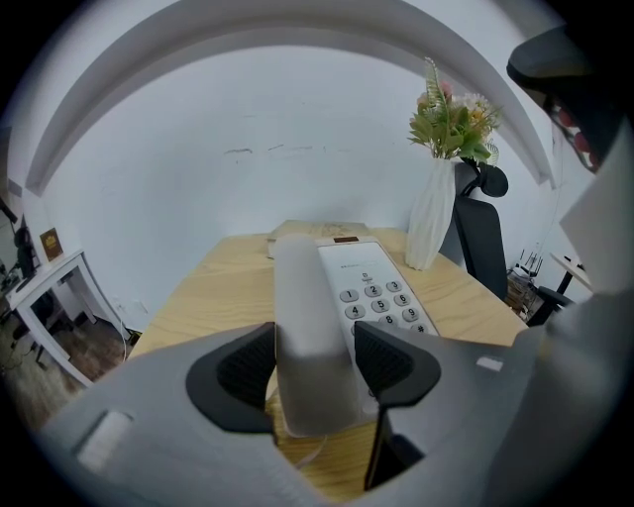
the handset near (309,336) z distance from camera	3.8 inches
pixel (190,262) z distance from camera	18.6 inches
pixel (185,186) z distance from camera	14.3 inches
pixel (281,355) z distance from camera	3.5 inches
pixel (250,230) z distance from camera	18.1 inches
